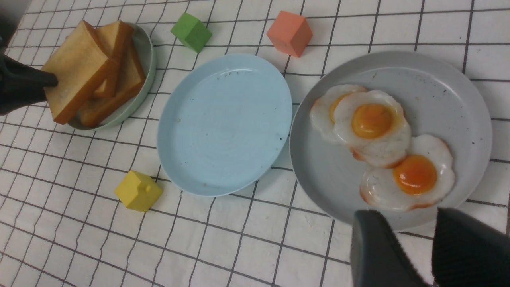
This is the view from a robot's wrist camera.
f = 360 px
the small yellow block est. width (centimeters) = 5
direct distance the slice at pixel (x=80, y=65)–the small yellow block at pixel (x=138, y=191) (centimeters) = 21
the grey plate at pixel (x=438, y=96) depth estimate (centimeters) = 36
